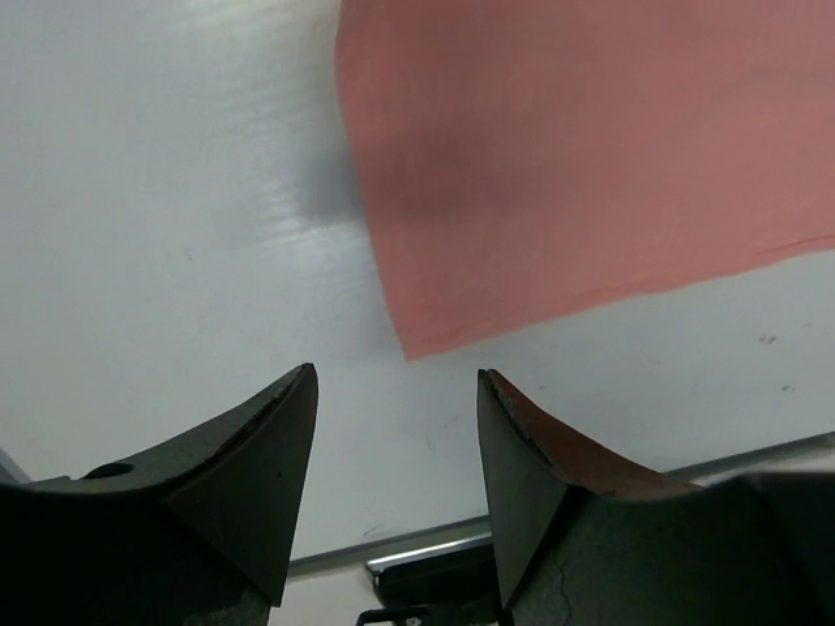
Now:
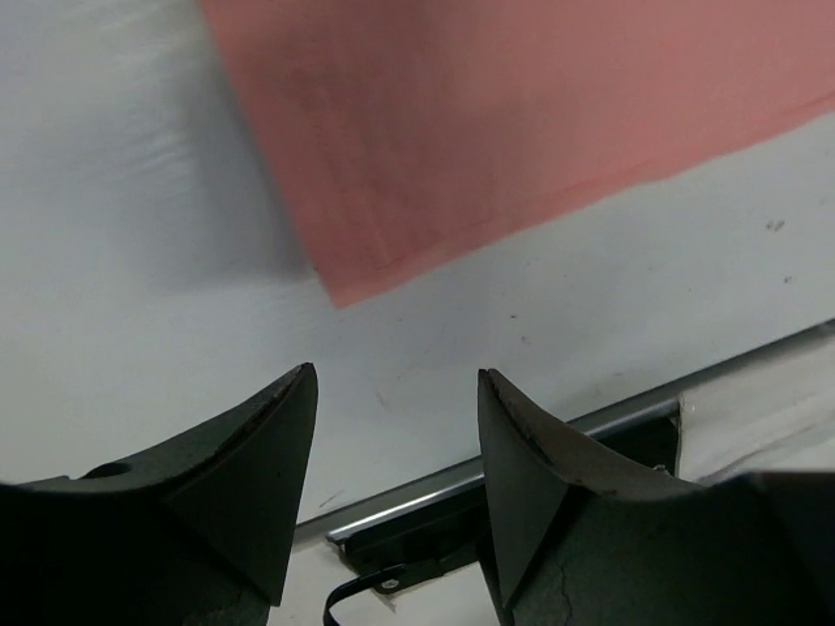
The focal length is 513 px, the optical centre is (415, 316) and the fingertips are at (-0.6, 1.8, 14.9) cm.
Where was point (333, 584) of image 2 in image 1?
[363, 608]
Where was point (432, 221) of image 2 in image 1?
[483, 301]
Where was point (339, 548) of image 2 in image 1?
[374, 579]
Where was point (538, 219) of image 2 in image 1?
[565, 311]
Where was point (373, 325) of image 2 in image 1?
[431, 377]
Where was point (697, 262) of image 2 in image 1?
[700, 362]
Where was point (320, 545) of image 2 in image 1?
[358, 571]
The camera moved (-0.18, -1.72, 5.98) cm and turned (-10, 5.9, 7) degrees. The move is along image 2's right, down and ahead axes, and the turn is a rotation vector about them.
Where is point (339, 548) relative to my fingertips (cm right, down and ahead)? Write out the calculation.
In image 1: (374, 579)
Lens distortion: small
Without the rotation = (374, 579) rotated by (10, -5.9, -7) degrees = (350, 482)
Shift in y = 482 - 548 = -66 px
Pixels from centre = 482 - 316 = 166 px
Depth = (focal length * move down - pixels from centre * move ahead) / shift = (513 * (-1.72) - 166 * 5.98) / (-66) = (-882.36 - 992.68) / (-66) = -1875.04 / (-66) = 28.4 cm
Right of the camera = (x - centre x) * depth / focal length = (339 - 415) * 28.4 / 513 = -4.2 cm
Down from the camera = (y - centre y) * depth / focal length = (548 - 316) * 28.4 / 513 = 12.8 cm
From the fingertips = (right, down, depth) - fingertips = (-4.2, 12.8, 28.4) - (-0.6, 1.8, 14.9) = (-3.6, 11.0, 13.5) cm
Between the fingers? no
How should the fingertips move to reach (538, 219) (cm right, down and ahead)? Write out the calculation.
In image 1: (565, 311)
Lens distortion: small
Without the rotation = (565, 311) rotated by (10, -5.9, -7) degrees = (504, 207)
Shift in x = 504 - 538 = -34 px
Pixels from centre = 504 - 415 = 89 px
Depth = (focal length * move right - pixels from centre * move ahead) / shift = (513 * (-0.18) - 89 * 5.98) / (-34) = (-92.34 - 532.22) / (-34) = -624.56 / (-34) = 18.4 cm
Right of the camera = (x - centre x) * depth / focal length = (538 - 415) * 18.4 / 513 = 4.4 cm
Down from the camera = (y - centre y) * depth / focal length = (219 - 316) * 18.4 / 513 = -3.5 cm
From the fingertips = (right, down, depth) - fingertips = (4.4, -3.5, 18.4) - (-0.6, 1.8, 14.9) = (5.0, -5.3, 3.5) cm
Between the fingers? no
